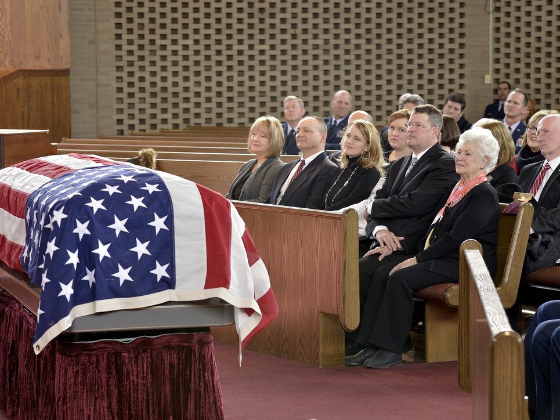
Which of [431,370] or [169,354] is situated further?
[431,370]

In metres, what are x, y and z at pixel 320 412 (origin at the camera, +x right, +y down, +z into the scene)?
(0.18, 0.91, 7.25)

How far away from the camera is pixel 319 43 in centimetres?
2404

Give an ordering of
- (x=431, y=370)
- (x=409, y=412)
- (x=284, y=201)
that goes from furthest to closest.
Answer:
(x=284, y=201) > (x=431, y=370) > (x=409, y=412)

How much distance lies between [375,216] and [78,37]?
550 inches

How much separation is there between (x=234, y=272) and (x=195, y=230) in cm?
25

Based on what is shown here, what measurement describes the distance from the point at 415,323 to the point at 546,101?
13.9 m

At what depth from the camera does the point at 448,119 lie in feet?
36.4

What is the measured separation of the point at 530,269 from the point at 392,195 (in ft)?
3.08

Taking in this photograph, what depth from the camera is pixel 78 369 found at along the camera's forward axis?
5886 mm

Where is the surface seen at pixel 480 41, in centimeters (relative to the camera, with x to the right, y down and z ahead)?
(297, -250, 2402)

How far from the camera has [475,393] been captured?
15.6 feet

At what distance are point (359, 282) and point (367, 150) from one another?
132 centimetres

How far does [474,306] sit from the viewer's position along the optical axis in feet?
15.5

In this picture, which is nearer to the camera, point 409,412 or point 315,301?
point 409,412

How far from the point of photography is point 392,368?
8.68 meters

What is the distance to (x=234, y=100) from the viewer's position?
78.5 feet

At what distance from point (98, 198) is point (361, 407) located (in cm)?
215

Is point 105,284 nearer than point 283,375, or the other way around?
point 105,284

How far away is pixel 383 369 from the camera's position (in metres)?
8.62

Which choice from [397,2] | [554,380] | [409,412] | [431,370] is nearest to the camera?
[554,380]

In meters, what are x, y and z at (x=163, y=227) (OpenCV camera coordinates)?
(-0.42, 0.06, 5.83)

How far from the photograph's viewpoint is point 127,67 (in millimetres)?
23314
